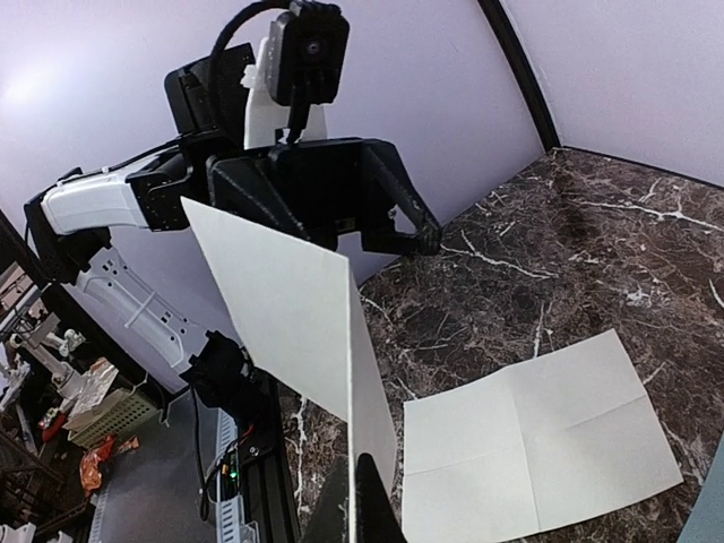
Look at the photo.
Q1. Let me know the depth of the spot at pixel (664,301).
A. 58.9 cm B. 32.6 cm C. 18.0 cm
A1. B. 32.6 cm

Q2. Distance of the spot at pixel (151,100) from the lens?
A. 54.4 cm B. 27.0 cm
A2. A. 54.4 cm

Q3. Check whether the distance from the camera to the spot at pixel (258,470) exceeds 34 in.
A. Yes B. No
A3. B. No

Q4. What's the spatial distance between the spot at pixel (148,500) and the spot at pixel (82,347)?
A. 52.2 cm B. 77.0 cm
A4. B. 77.0 cm

